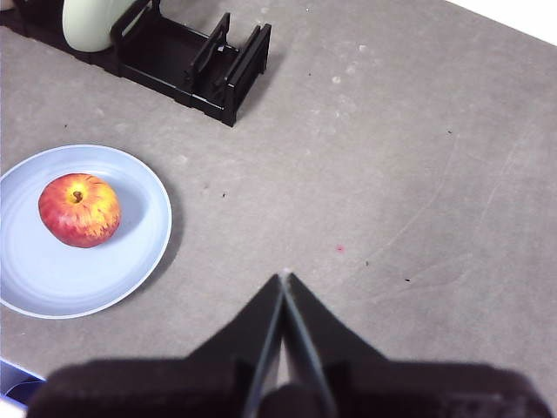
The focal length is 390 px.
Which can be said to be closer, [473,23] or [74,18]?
[74,18]

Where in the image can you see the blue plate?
[52,279]

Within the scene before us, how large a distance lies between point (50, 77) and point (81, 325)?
0.332 meters

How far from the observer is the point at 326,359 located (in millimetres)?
78

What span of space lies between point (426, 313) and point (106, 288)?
0.366 metres

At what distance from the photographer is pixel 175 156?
506mm

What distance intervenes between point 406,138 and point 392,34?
0.206 m

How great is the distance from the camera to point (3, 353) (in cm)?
38.6

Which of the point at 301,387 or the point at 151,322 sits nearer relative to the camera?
the point at 301,387

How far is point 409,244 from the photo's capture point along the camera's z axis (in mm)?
506

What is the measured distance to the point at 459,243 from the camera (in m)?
0.518

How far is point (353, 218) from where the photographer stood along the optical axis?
50.9cm

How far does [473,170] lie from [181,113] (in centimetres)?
41.9

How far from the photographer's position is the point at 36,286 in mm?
413

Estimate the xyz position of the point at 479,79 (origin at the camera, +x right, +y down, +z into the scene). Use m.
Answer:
(0.316, -0.209, 0.644)

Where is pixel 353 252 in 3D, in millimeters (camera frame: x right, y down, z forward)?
(85, 56, 490)

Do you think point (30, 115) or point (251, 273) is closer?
point (251, 273)

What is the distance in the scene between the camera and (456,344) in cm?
46.3
